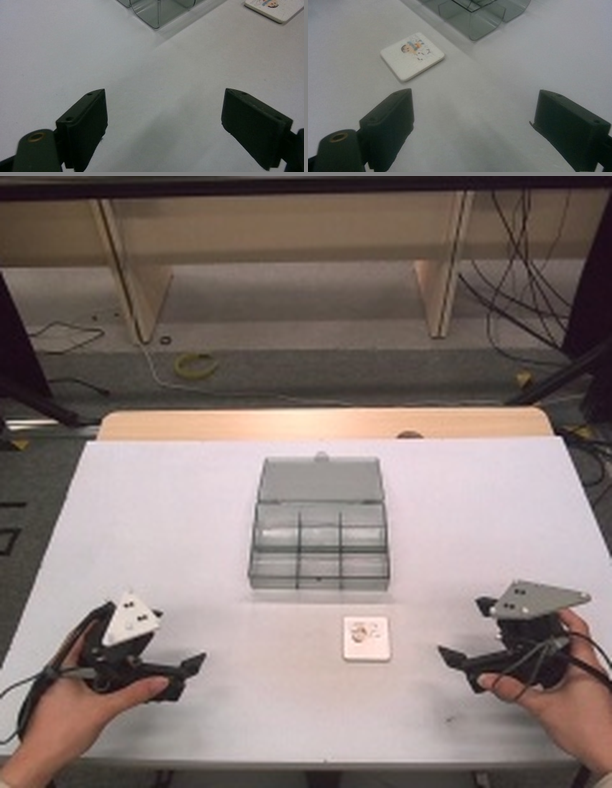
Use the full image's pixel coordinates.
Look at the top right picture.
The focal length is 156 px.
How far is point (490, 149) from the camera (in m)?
0.13
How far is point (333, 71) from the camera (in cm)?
17.4
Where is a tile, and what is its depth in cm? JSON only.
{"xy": [412, 55], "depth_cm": 18.1}
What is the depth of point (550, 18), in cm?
23.0
